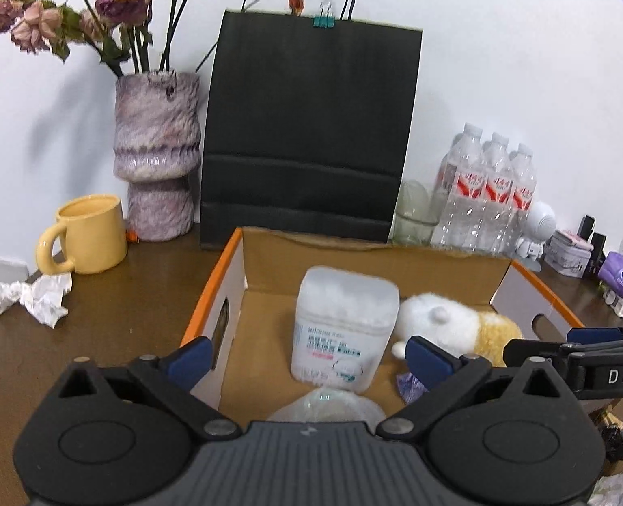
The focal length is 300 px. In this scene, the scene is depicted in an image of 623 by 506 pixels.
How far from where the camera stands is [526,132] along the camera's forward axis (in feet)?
1.461

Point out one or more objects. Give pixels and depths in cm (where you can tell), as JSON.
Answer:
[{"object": "purple vase", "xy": [157, 154], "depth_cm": 34.3}, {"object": "clear plastic bag", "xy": [332, 405]}, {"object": "yellow mug", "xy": [88, 240], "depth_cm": 29.2}, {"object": "clear cotton-swab tub", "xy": [344, 324]}, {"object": "open cardboard box", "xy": [363, 245], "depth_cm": 30.2}, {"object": "black paper bag", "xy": [307, 130], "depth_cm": 35.0}]

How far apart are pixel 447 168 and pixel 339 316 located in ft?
1.289

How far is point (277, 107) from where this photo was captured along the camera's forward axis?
33.9cm

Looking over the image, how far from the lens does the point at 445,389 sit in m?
0.073

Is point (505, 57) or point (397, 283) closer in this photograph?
point (397, 283)

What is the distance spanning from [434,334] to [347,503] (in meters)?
0.187

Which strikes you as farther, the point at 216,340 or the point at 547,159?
the point at 547,159

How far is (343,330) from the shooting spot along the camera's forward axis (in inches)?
7.29

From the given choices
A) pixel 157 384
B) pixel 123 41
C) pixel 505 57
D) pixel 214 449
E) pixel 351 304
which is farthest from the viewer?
pixel 505 57

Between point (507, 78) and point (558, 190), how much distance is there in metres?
0.275

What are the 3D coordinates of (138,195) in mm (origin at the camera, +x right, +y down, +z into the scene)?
(-245, -84, 375)

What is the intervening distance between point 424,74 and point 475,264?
320mm

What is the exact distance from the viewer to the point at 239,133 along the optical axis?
34.9 centimetres

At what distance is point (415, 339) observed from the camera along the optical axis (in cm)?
13.1

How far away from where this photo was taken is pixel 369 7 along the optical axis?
0.360 meters

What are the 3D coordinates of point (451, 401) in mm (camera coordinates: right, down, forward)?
(37, 39, 66)

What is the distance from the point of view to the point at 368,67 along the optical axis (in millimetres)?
315
